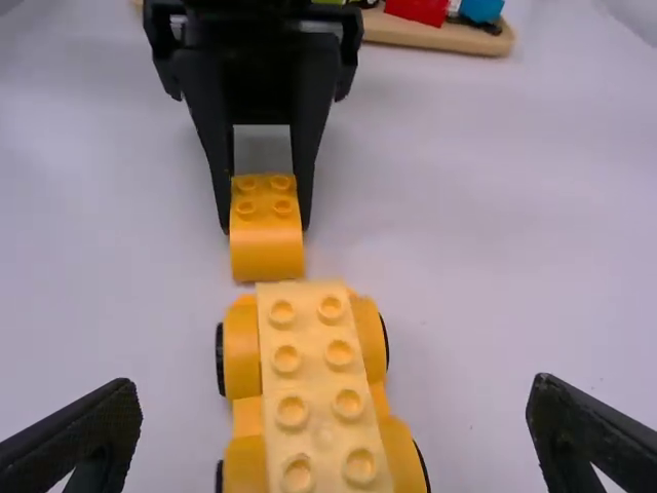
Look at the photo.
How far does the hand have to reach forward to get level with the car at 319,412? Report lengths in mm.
approx. 11 mm
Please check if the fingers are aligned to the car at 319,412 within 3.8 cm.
yes
